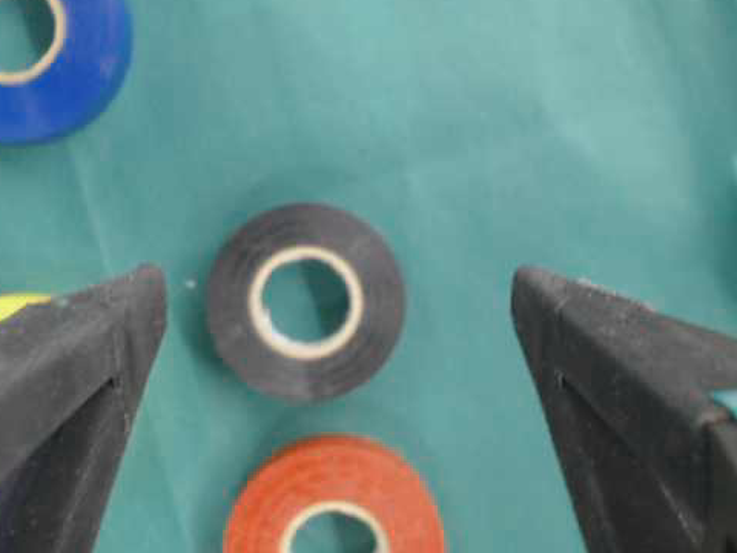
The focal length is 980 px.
sensor-to-point (188, 409) distance (mm): 347
Distance (point (533, 363), point (492, 550)) (mm): 209
point (489, 34) observed depth (mm): 348
farther from lens, point (492, 550) or point (118, 307): point (492, 550)
depth of point (407, 272) (mm): 349
point (533, 363) distance from lens (mm): 164
